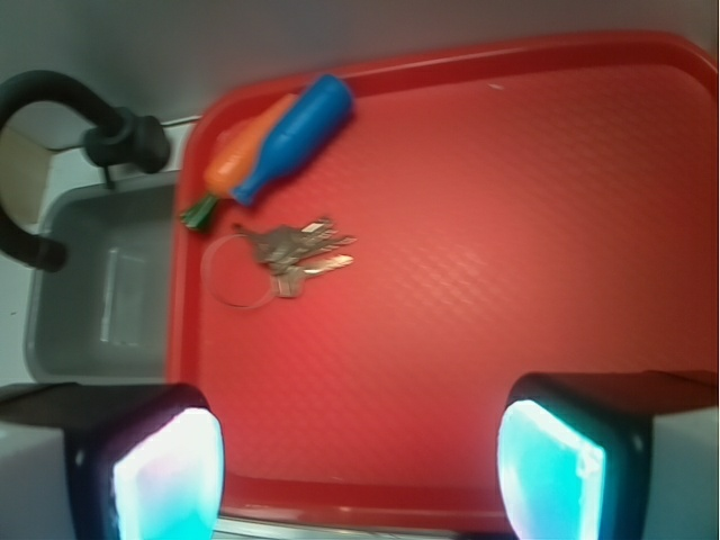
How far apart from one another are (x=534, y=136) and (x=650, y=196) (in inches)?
3.28

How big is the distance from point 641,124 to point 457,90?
12.8 centimetres

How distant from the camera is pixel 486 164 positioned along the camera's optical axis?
250 mm

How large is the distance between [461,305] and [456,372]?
42 millimetres

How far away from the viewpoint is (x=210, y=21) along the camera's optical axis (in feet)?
0.799

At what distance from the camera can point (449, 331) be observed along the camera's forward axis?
0.763 feet

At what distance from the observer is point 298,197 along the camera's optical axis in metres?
0.275

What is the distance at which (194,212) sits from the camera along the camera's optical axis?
0.268 metres

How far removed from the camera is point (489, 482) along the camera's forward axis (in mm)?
210

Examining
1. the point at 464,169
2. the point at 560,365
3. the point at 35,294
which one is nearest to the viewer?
the point at 560,365

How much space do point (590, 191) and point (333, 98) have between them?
0.598 feet

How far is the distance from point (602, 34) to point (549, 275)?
180mm

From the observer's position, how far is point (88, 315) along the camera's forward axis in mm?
351

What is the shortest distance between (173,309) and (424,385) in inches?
7.17

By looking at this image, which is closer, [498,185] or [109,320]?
[498,185]

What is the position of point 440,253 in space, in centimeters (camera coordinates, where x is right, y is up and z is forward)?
(6.5, 1.4, 24.4)

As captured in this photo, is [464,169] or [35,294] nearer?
[464,169]

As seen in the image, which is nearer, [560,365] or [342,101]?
[560,365]

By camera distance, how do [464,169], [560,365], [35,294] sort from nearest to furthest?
1. [560,365]
2. [464,169]
3. [35,294]

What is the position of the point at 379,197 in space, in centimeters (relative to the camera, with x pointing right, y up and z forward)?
(2.6, 5.5, 26.1)

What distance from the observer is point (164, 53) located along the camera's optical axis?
0.872 ft

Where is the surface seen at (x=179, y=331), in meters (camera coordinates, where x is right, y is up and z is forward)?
(-0.116, -0.040, 0.262)

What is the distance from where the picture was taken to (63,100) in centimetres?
22.9
